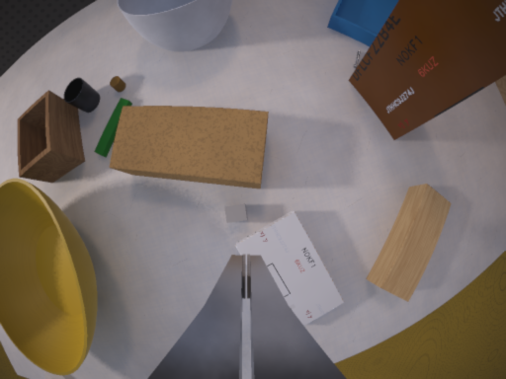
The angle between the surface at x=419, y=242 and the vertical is 90°.
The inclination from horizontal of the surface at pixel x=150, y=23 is 89°.
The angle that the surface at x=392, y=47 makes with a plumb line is 0°.
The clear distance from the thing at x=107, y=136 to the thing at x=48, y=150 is 26 mm.
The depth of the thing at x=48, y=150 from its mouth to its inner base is 62 mm.
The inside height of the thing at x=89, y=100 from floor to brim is 40 mm.
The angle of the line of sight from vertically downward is 6°.
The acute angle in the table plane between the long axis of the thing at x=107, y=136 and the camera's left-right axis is 67°.
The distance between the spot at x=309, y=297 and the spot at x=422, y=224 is 148 mm.
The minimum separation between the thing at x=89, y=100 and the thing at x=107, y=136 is 44 mm.
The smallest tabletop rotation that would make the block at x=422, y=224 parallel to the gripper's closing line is 60°.
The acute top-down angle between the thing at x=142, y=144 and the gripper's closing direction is 6°.
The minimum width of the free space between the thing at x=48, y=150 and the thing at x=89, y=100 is 9 mm.
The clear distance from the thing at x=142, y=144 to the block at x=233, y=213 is 19 mm.
